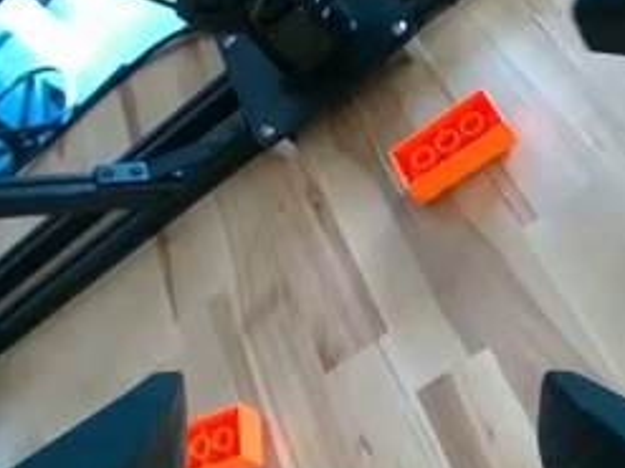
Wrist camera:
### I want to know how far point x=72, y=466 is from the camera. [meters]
Point x=72, y=466 sits about 0.075 m away.

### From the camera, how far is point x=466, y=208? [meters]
Depth: 0.459 m.

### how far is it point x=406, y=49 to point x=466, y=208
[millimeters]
Roughly 137 mm.

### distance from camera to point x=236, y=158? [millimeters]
573 mm from the camera.

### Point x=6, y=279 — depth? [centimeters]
It's about 64.9 cm away.

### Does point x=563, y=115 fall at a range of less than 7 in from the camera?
No

